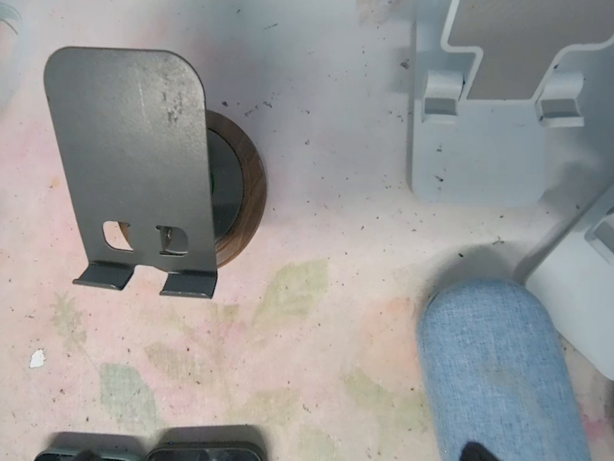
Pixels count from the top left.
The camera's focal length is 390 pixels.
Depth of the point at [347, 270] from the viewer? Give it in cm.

22.7 cm.

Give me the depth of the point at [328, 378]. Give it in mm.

223 mm.

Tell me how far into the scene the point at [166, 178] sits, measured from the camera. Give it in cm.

16.5 cm.

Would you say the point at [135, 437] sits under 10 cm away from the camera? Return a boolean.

False

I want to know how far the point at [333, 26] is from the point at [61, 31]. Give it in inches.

7.1 in.

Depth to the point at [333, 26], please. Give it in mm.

241 mm.

